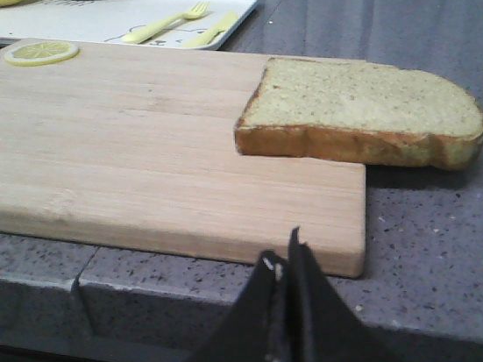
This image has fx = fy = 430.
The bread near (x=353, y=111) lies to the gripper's right.
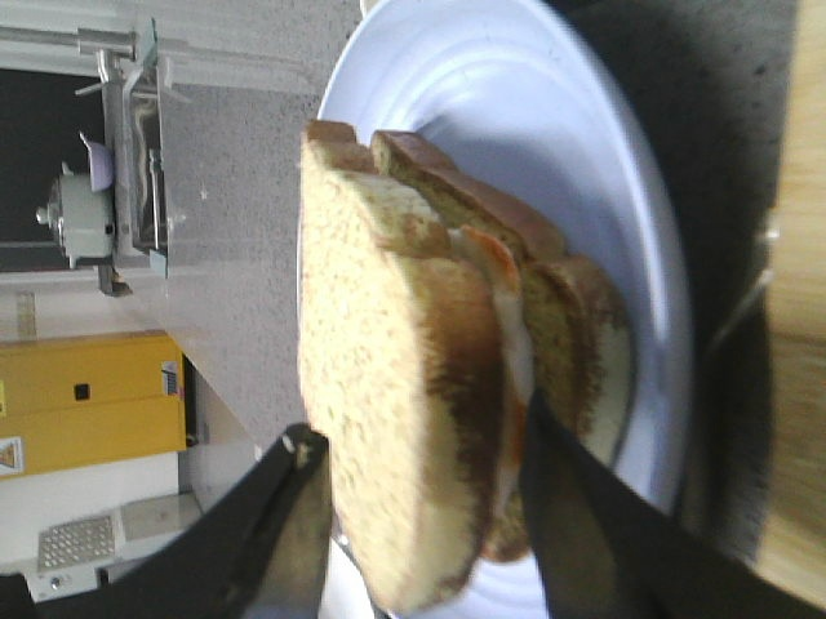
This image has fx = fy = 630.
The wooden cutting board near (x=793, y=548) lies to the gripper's right.
